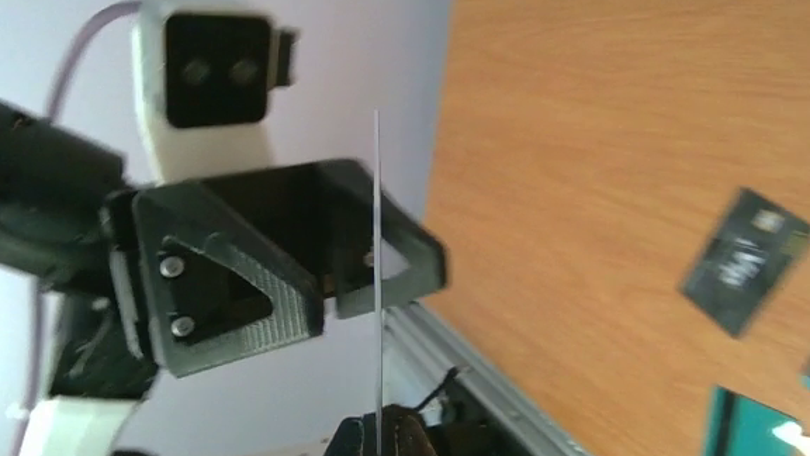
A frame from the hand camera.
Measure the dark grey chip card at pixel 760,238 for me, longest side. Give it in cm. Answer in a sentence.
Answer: I'd guess 8.2 centimetres.
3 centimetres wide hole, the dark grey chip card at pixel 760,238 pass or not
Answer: Nope
